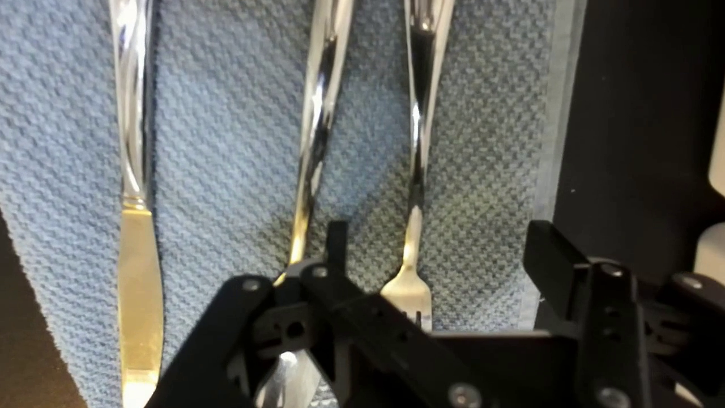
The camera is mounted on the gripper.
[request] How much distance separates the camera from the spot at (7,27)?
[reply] 132 mm
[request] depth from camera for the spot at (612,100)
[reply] 162 mm
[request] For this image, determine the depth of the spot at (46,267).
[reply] 162 mm
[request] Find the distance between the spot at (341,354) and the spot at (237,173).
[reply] 84 mm
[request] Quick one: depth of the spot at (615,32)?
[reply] 153 mm
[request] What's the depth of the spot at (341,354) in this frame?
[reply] 101 mm
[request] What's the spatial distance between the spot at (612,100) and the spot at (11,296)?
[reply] 253 mm
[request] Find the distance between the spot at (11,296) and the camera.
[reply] 170 mm
